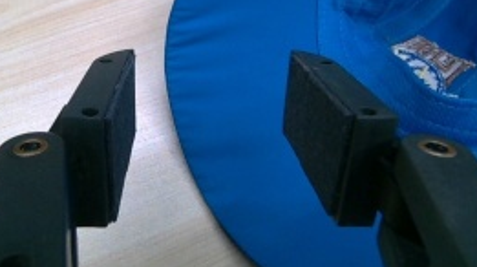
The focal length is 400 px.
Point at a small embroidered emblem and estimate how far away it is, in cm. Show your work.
Location: (435, 64)
Edge pixels: (396, 46), (455, 77)
Size in the image = sqrt((455 - 396)^2 + (77 - 46)^2) = 67 px
Actual size ≈ 2.8 cm
Distance from the camera = focal length * actual size / size in the image = 400 * 2.8 / 67 = 16.7 cm
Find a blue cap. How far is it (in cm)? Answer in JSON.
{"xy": [419, 26], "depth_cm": 18.3}
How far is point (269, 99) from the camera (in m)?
0.161
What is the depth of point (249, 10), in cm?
16.4
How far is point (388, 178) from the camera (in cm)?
7.3
